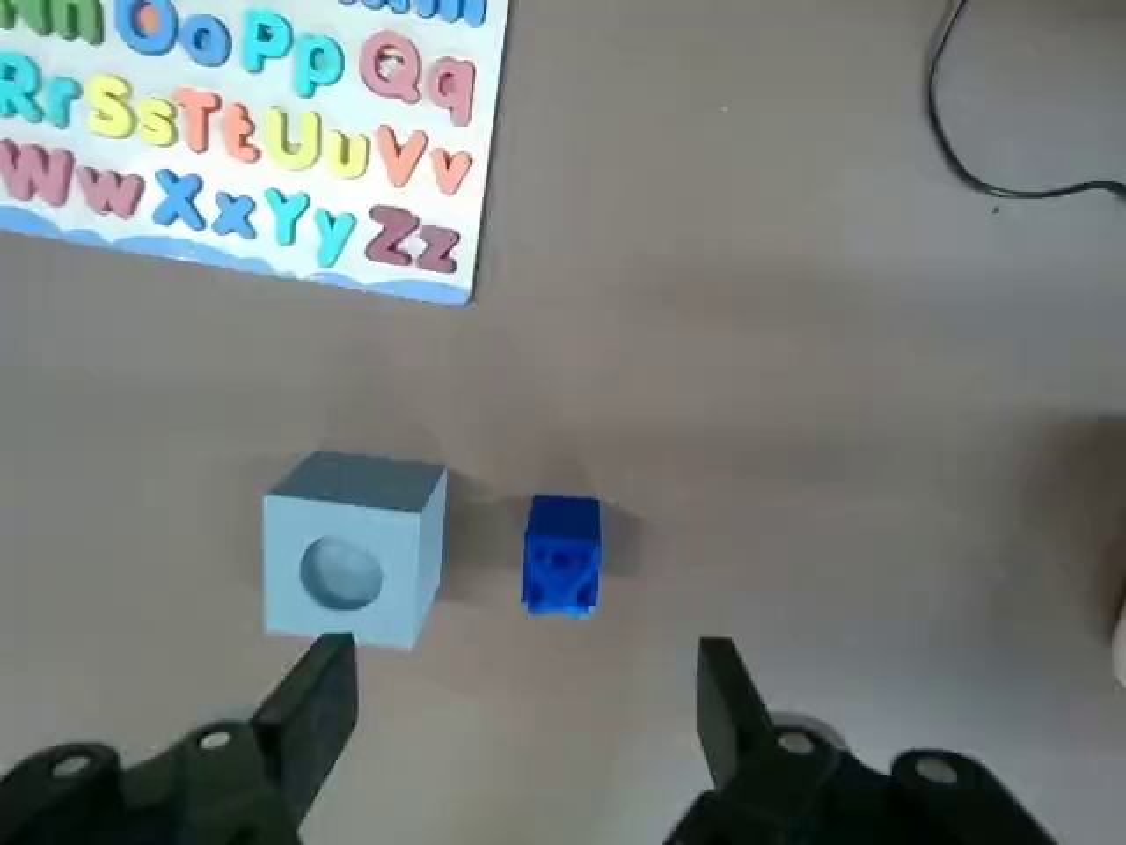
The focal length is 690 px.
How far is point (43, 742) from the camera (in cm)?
53.3
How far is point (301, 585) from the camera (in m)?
0.40
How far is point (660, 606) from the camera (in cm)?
48.4
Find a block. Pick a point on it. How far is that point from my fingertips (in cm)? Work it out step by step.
Where the fingertips would meet: pixel (530, 653), depth ≈ 15.6 cm
Block: pixel (565, 527), depth ≈ 41.9 cm
Ahead = object depth − fingertip depth = 41.9 − 15.6 = 26.3 cm
Right of the fingertips ≈ 0.8 cm
Down from the fingertips ≈ 0.7 cm
Total distance = √(ahead² + right² + down²) = √(26.3² + 0.8² + 0.7²) = 26.3 cm
